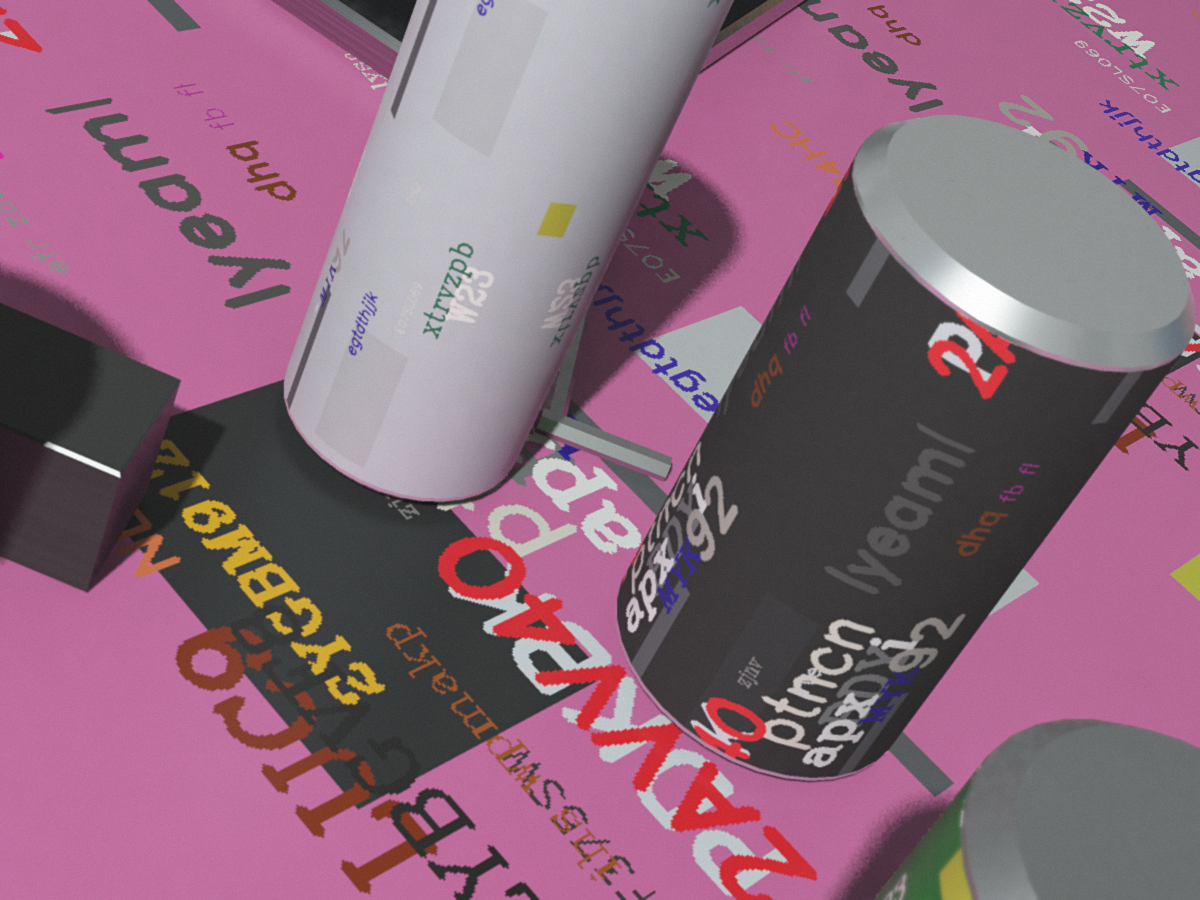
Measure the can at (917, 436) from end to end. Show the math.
Actual size: about 13.2 cm
Endpoints: (737, 762), (1073, 156)
Apparent size = sqrt((1073 - 737)^2 + (762 - 156)^2) = 693 px
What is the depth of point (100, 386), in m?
0.359
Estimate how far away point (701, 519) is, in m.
0.374
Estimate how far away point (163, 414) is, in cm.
36.5
